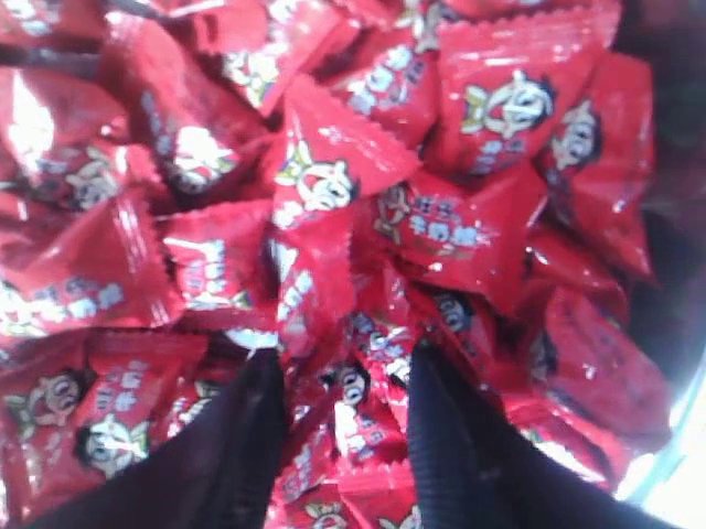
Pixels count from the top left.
(1) Report the horizontal and vertical correction that brings the gripper in line with the red candy @ 597,159.
Solution: right: 4.4 cm / up: 5.2 cm
(2) What's the camera depth reading for the red candy @ 597,159?
Solution: 9.7 cm
